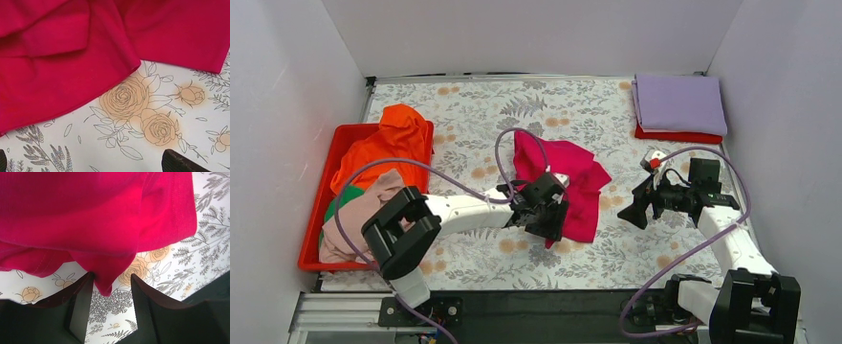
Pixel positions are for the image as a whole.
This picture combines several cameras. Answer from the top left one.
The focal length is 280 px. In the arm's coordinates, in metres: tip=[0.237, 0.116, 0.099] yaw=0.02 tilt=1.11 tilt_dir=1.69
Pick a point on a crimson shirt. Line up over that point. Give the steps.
Crimson shirt: at (93, 25)
Going straight down, the gripper lands at: (104, 167)
Gap right in the picture ≈ -0.005 m
Gap up in the picture ≈ 0.117 m
Picture right, in the arm's axes = (cos(yaw), sin(yaw)) = (cos(0.02), sin(0.02)) = (1.000, 0.020)
Picture up, in the arm's axes = (-sin(yaw), cos(yaw)) = (-0.020, 1.000)
Move = gap right * picture right + gap up * picture up = -0.005 * (1.000, 0.020) + 0.117 * (-0.020, 1.000) = (-0.007, 0.117) m
Goal = tip + move = (0.237, 0.116) + (-0.007, 0.117) = (0.230, 0.233) m
Length of the move = sqrt((-0.007)^2 + 0.117^2) = 0.117 m
Lined up to begin with (within 0.02 m)? 0.117 >= 0.02, so no
